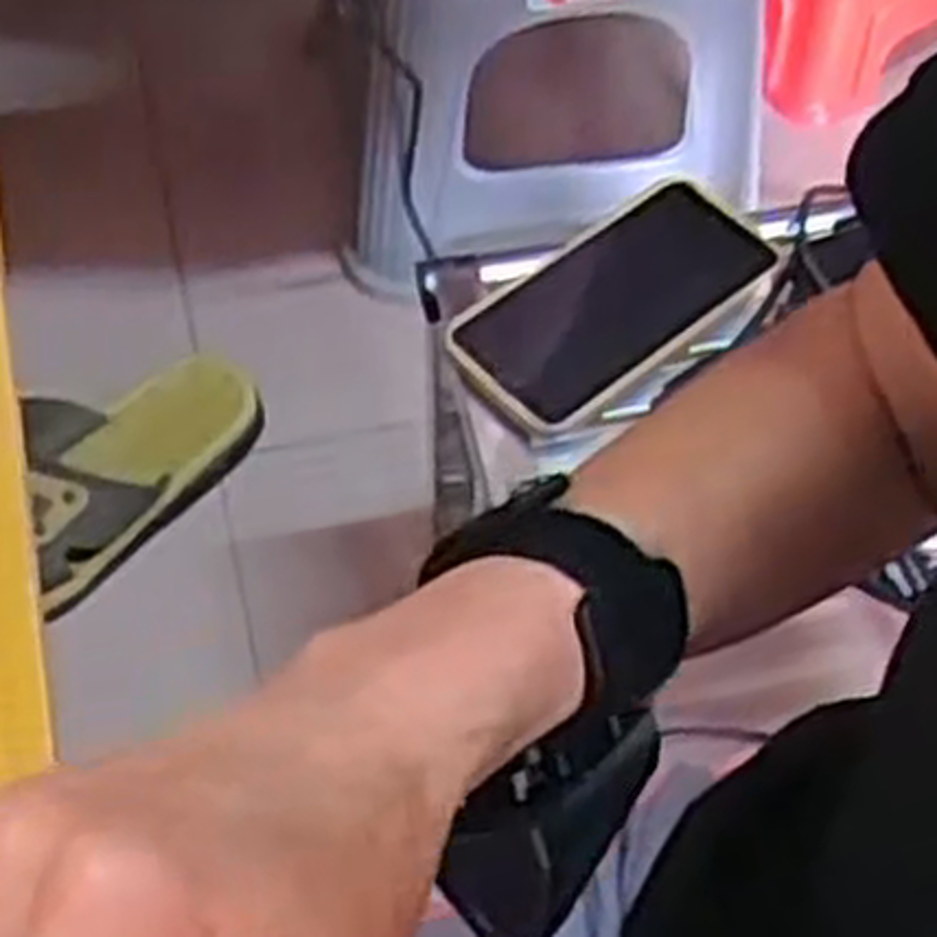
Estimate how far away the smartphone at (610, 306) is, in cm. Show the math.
Opposite edges: (478, 395), (746, 222)
Physical size across the view ≈ 15.3 cm
Size in pixels = √((746 − 478)² + (395 − 222)²) = 319 px
Focal length ≈ 1720 px
Distance from the camera = focal length × physical size / size in pixels = 1720 × 15.3 / 319 = 82.5 cm
